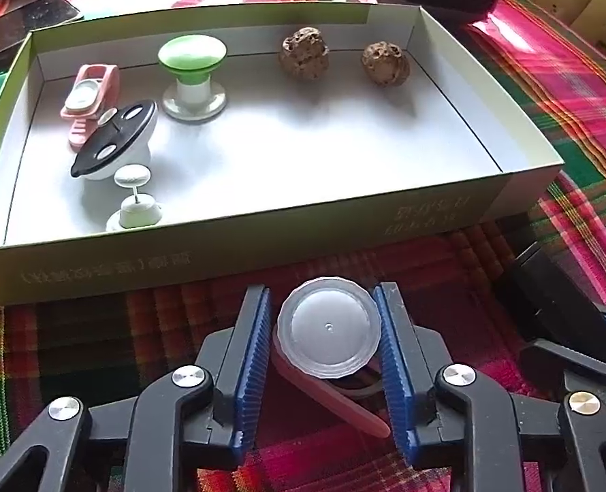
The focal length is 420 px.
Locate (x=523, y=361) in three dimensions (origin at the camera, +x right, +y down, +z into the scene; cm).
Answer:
(8.0, 4.5, 13.6)

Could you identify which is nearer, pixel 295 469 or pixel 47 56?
pixel 295 469

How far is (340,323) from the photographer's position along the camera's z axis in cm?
11.0

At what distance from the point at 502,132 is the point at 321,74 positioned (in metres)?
0.102

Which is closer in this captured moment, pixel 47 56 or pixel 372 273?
pixel 372 273

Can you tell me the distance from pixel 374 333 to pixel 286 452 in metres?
0.048

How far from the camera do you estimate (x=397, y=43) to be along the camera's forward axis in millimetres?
248

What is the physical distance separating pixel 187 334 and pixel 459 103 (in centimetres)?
18.9

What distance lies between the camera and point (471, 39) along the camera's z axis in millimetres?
293

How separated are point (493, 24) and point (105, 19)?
33.6cm

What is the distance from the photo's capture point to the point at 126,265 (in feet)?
0.414

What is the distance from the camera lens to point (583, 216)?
0.630 feet

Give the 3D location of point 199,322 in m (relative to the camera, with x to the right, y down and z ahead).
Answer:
(-0.035, 0.027, 0.140)

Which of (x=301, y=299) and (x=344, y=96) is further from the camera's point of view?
(x=344, y=96)

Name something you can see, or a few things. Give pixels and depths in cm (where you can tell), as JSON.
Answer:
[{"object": "pink holder", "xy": [91, 98], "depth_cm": 16.3}, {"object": "box", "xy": [253, 251], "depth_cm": 14.0}, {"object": "green-topped stand", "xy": [192, 81], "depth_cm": 18.1}, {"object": "small white knob", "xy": [134, 203], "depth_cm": 13.7}, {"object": "small clear round cap", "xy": [329, 329]}]

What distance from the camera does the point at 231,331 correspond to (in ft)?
0.327

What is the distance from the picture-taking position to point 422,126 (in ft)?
0.695

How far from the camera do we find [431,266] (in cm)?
16.5
